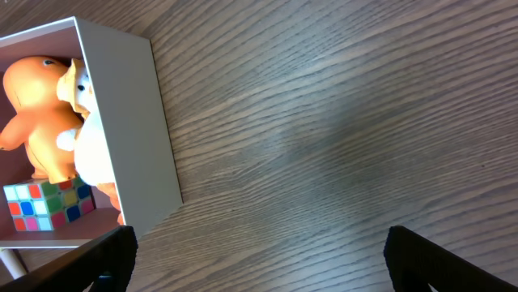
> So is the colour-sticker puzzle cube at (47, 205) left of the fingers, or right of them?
Left
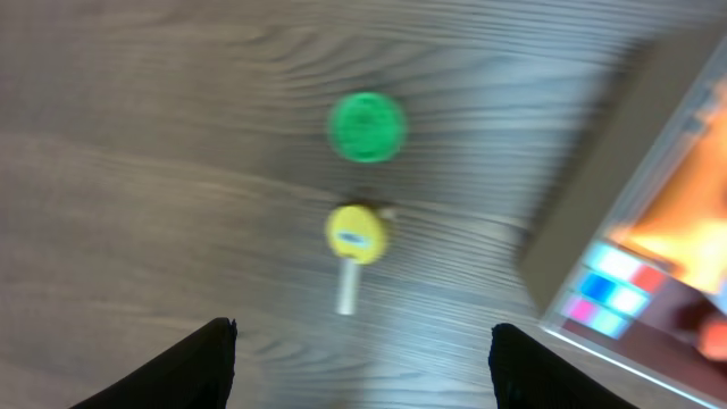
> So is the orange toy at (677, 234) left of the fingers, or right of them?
Right
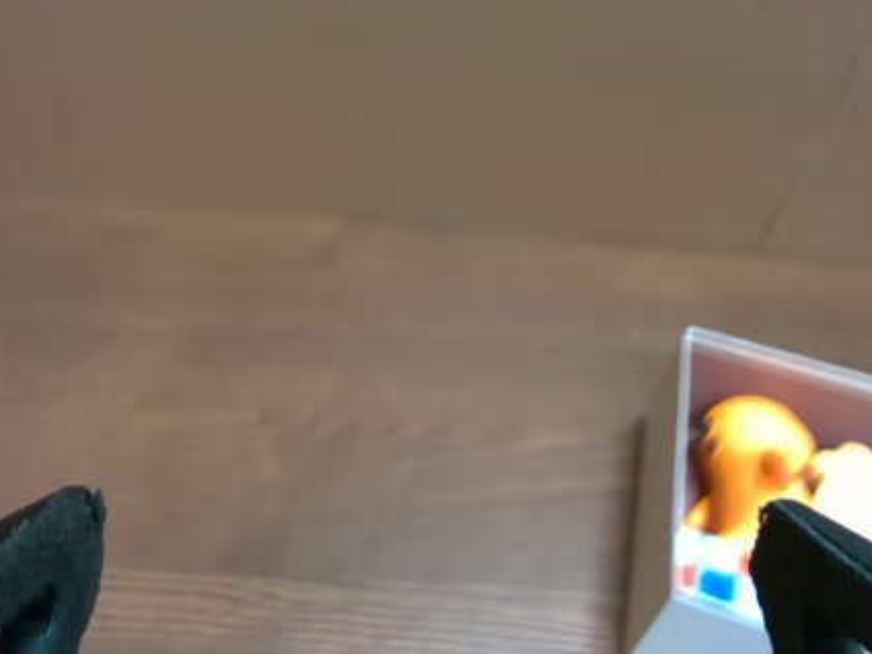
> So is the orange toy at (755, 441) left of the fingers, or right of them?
Right
